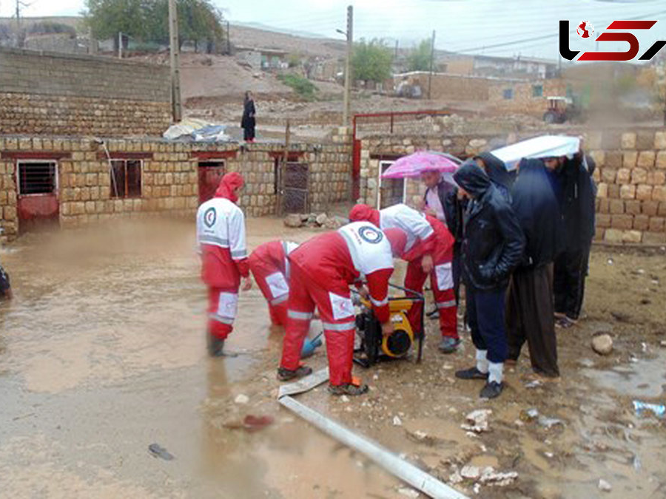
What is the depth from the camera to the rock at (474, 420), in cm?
444.9
